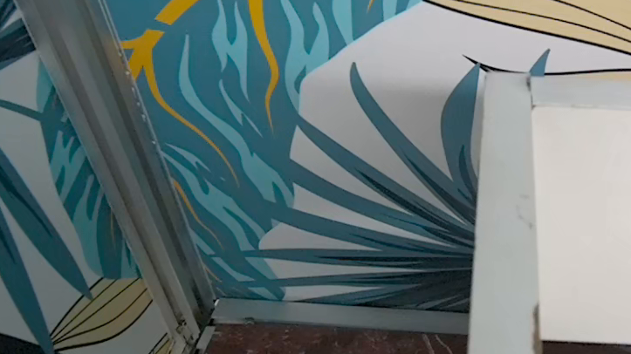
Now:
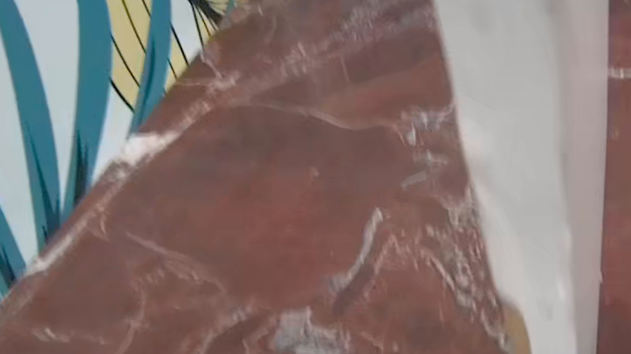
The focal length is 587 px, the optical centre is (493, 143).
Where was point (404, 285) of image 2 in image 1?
out of view
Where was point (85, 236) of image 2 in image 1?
out of view
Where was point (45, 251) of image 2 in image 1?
out of view
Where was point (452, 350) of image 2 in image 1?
out of view
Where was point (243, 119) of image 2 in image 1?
out of view
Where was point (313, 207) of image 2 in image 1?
out of view
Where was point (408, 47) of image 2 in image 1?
out of view
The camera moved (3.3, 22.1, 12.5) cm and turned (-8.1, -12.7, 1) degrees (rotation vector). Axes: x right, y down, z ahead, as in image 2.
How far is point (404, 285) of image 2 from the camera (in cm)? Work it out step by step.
Same point in image 1: out of view, so can't triangulate
Depth by eye: about 22.5 cm
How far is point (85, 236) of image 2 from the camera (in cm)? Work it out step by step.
Same point in image 1: out of view, so can't triangulate
Depth by eye: about 26.2 cm
